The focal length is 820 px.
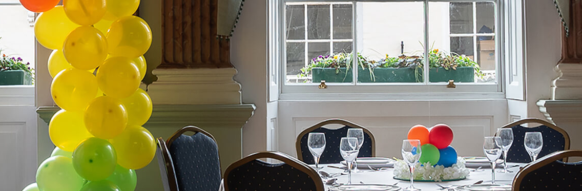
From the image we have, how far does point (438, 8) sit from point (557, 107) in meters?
0.87

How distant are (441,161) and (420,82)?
5.47ft

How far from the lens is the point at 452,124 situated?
183 inches

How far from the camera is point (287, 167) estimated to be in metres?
2.34

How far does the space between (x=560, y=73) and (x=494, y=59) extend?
47cm

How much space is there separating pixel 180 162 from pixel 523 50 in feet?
6.99

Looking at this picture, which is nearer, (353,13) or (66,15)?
(66,15)

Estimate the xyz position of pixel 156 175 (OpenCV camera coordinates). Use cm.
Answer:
(-69, 41, 413)

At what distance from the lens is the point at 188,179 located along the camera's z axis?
126 inches

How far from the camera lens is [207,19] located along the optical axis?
4130 millimetres

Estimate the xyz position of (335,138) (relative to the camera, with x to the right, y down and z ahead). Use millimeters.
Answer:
(204, 204, 3946)

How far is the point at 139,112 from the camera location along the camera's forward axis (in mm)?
3253

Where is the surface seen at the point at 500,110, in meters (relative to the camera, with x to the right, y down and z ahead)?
(1.14, 0.08, 4.69)

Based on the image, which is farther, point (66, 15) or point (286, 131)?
point (286, 131)

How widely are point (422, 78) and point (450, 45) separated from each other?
0.24 metres

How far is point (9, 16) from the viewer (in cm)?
448

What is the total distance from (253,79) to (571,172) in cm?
214

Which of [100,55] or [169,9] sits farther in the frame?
[169,9]

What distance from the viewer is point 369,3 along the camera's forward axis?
4.69m

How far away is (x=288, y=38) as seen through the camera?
4671 mm

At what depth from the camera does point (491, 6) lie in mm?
4754
